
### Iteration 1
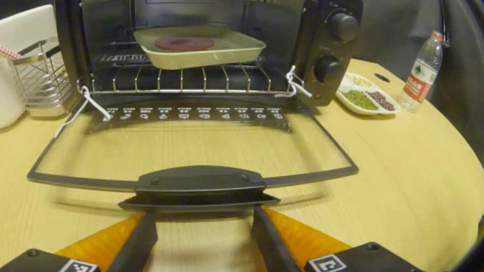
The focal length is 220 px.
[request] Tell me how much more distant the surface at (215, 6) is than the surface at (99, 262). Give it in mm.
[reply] 323 millimetres

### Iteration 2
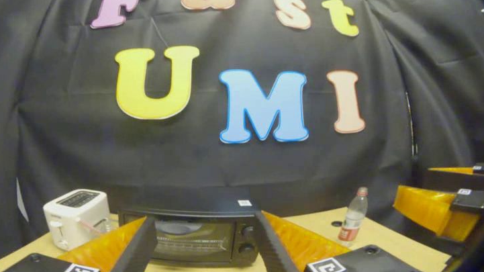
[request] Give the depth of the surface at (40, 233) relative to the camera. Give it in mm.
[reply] 603 millimetres
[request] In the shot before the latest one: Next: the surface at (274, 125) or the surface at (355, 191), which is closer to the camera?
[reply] The surface at (355, 191)
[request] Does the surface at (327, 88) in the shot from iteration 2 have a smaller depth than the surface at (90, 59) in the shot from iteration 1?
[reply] No
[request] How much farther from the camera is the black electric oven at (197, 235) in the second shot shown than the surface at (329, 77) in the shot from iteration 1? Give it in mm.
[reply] 216 millimetres
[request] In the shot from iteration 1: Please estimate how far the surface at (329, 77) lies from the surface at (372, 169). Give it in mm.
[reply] 146 millimetres
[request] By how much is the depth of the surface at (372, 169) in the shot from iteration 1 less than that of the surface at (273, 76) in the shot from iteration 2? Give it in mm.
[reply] 627 millimetres
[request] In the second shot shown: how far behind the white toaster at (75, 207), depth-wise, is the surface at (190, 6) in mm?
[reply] 406 millimetres
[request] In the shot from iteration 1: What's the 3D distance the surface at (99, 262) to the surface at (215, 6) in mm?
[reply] 509 millimetres
